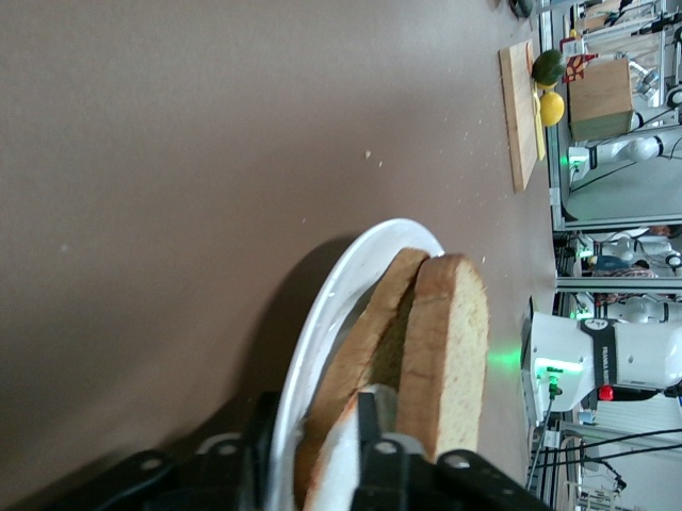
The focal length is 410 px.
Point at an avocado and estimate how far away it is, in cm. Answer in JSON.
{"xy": [550, 64], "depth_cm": 86.0}
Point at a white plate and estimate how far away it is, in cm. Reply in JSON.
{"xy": [363, 263], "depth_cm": 19.8}
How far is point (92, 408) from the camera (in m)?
0.111
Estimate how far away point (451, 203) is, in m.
0.402
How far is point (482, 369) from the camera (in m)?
0.247
